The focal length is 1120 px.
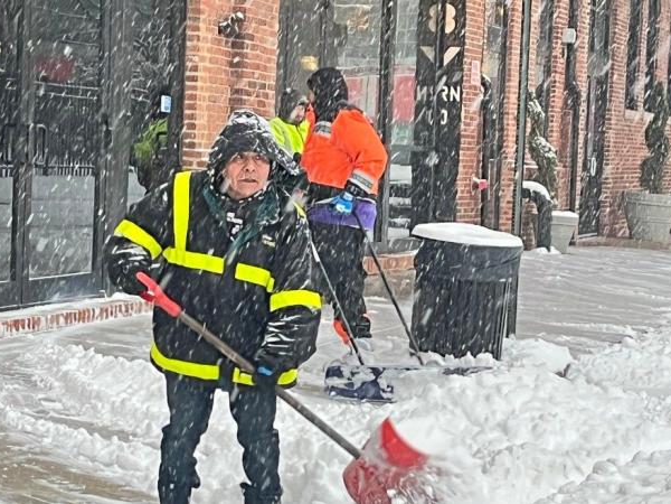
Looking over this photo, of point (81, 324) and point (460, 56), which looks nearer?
point (81, 324)

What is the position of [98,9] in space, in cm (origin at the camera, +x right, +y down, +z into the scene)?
(-192, -196, 906)

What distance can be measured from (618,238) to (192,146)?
518 inches

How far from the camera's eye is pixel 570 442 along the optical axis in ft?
17.3

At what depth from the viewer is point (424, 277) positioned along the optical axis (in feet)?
25.5

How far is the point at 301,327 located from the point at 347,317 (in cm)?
408

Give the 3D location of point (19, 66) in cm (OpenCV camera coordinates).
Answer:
(-234, -137, 828)

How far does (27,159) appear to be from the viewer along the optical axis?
8411mm

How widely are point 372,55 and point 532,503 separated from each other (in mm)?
8892

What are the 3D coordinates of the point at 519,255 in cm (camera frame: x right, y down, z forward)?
(128, 3, 782)

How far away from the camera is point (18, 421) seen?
5.95 meters

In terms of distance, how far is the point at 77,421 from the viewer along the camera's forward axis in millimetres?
6059

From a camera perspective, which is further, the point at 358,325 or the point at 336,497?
the point at 358,325

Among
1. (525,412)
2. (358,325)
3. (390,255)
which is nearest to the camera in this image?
(525,412)

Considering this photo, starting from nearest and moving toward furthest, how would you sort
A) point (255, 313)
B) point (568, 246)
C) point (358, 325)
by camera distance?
point (255, 313) → point (358, 325) → point (568, 246)

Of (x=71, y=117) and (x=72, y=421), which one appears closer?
(x=72, y=421)

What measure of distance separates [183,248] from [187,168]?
18.6 feet

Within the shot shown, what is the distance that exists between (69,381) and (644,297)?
7627 millimetres

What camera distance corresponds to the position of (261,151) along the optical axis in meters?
4.07

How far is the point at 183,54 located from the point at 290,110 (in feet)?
3.90

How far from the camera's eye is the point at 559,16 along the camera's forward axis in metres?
17.7

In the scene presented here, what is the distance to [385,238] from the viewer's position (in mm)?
12896

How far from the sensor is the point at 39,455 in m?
5.45
